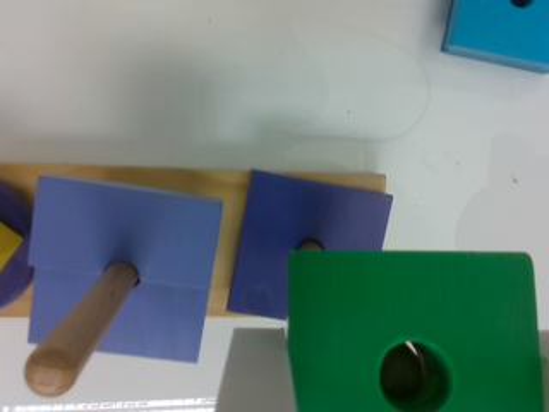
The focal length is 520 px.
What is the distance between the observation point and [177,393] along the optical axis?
323mm

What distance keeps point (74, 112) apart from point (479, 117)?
23.8 cm

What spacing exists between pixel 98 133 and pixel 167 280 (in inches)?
4.64

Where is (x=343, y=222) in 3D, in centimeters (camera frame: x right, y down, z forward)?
(3.7, 0.9, 28.5)

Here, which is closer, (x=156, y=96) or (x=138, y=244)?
(x=138, y=244)

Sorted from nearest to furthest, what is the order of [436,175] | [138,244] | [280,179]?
[138,244]
[280,179]
[436,175]

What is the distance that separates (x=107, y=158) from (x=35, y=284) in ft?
0.320

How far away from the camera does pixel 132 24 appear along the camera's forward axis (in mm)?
298

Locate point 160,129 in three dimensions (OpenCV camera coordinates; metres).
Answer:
(-0.067, -0.044, 0.305)

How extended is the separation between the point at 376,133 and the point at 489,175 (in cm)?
7.6

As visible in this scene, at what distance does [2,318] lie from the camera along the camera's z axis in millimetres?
301

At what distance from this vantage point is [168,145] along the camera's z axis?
307 mm

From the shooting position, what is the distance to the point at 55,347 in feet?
0.450

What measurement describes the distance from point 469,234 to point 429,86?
0.309 feet

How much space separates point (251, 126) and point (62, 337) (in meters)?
0.190

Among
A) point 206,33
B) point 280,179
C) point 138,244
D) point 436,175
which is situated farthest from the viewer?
point 436,175

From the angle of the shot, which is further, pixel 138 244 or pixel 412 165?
pixel 412 165

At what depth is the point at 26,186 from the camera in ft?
0.933

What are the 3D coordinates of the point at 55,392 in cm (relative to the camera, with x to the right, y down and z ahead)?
(-5.4, 4.6, 13.0)

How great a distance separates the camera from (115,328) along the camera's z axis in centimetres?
23.5

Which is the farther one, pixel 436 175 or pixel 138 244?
pixel 436 175

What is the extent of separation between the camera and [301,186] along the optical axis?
282 mm

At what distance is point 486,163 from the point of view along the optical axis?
325 mm
